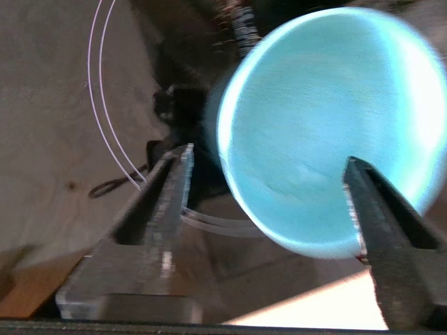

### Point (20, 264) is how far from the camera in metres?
0.185 meters, roughly.

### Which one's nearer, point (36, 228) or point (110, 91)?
I'd say point (36, 228).

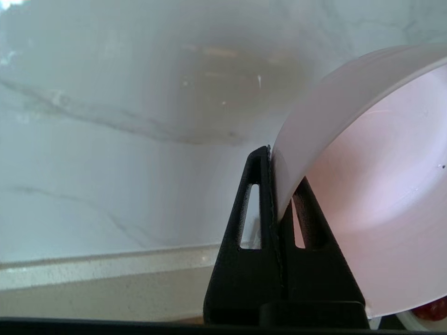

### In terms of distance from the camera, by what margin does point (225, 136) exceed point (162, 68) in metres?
Point (225, 136) sits 0.077 meters further back.

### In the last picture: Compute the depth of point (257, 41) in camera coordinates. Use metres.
0.385 meters, roughly.

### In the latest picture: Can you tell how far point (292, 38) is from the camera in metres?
The camera is 0.395 meters from point (292, 38).

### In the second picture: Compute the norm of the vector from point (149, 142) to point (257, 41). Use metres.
Close to 0.196 meters.

